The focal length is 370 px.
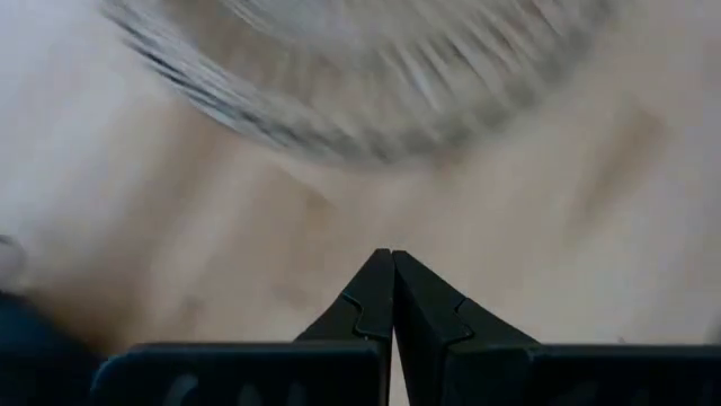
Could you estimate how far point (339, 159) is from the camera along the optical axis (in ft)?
0.834

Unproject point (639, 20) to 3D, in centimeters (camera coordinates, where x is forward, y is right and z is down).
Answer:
(25.9, 19.8, -13.3)

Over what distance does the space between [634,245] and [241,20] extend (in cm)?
32.1

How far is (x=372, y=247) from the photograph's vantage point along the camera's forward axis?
10.05 inches

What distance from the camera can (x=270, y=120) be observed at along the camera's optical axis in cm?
25.4

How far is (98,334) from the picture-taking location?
254 mm

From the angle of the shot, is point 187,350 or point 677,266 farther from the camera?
point 677,266

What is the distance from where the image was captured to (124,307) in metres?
0.253

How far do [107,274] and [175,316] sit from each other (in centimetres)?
5.7

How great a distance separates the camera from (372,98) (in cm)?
25.4

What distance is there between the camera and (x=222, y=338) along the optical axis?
0.253 meters

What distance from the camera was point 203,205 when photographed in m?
0.255

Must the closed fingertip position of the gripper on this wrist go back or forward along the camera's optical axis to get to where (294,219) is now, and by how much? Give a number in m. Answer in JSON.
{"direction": "forward", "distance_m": 0.144}

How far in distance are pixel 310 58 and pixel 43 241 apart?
23.0 cm

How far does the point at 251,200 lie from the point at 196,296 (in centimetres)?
7.8

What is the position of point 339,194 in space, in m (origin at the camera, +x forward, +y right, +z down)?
(0.252, -0.016, -0.008)

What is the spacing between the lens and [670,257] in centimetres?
25.8

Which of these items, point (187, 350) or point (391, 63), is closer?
point (187, 350)

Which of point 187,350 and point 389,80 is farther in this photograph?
point 389,80

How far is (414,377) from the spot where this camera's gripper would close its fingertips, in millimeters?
35

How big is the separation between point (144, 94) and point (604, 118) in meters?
0.327

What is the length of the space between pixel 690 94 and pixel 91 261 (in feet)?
1.451

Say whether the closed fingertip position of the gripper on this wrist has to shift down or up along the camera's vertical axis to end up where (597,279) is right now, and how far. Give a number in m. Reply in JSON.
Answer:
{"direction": "down", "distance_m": 0.033}

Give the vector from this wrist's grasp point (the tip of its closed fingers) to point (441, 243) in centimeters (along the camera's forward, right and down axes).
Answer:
(14.6, 4.5, 0.7)

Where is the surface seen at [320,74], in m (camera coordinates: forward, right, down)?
(0.254, -0.030, -0.092)
